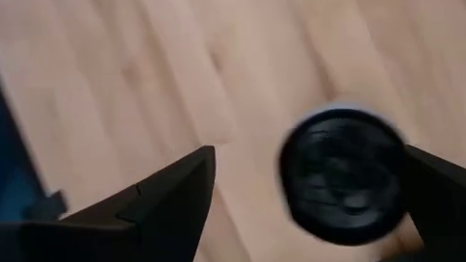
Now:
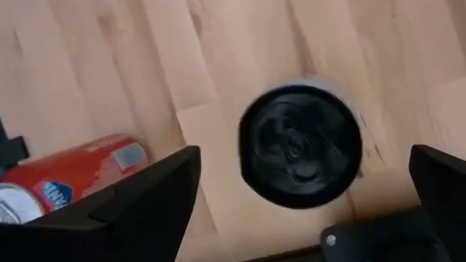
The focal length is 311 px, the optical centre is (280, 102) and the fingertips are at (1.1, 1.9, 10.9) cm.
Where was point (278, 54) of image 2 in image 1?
[300, 83]
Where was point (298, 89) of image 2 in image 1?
[336, 114]
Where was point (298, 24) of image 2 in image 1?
[318, 51]
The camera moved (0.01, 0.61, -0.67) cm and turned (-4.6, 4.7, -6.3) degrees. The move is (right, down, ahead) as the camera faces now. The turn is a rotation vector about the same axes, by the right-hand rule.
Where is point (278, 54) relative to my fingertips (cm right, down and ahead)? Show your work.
Match in image 1: (300, 83)
Lens distortion: small
Without the rotation = (300, 83) rotated by (4.6, -4.7, 6.3) degrees = (278, 59)
Disparity in y = 59 - 54 = 5 px, too small to triangulate
Estimated depth: about 28.3 cm
Right of the camera = (x - centre x) * depth / focal length = (278 - 280) * 28.3 / 311 = -0.2 cm
Down from the camera = (y - centre y) * depth / focal length = (54 - 102) * 28.3 / 311 = -4.4 cm
Offset = (right, down, depth) - fingertips = (-0.2, -4.4, 28.3) - (1.1, 1.9, 10.9) = (-1.3, -6.3, 17.4) cm
Would closing now pinch that exact spot? no
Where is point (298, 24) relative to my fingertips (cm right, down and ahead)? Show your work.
Match in image 1: (318, 51)
Lens distortion: small
Without the rotation = (318, 51) rotated by (4.6, -4.7, 6.3) degrees = (300, 29)
Disparity in y = 29 - 24 = 5 px, too small to triangulate
Estimated depth: about 27.7 cm
Right of the camera = (x - centre x) * depth / focal length = (298 - 280) * 27.7 / 311 = 1.6 cm
Down from the camera = (y - centre y) * depth / focal length = (24 - 102) * 27.7 / 311 = -6.9 cm
Offset = (right, down, depth) - fingertips = (1.6, -6.9, 27.7) - (1.1, 1.9, 10.9) = (0.5, -8.8, 16.8) cm
Would closing now pinch that exact spot? no
